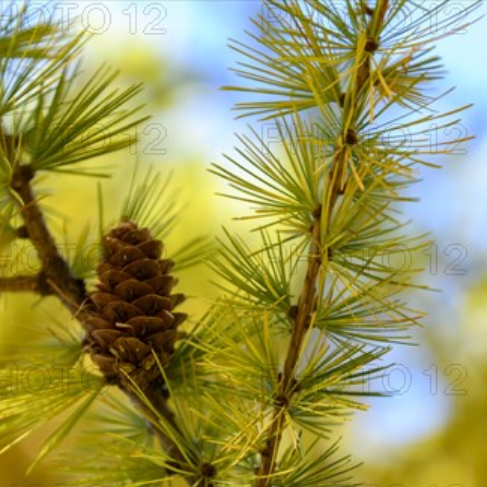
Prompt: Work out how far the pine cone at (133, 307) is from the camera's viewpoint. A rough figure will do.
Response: roughly 14 inches

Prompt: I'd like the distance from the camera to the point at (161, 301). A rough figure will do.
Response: roughly 14 inches

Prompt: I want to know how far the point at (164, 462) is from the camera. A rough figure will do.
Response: roughly 14 inches

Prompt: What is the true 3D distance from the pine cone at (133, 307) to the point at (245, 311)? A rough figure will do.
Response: roughly 1 inch

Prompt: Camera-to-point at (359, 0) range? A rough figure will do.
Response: roughly 13 inches

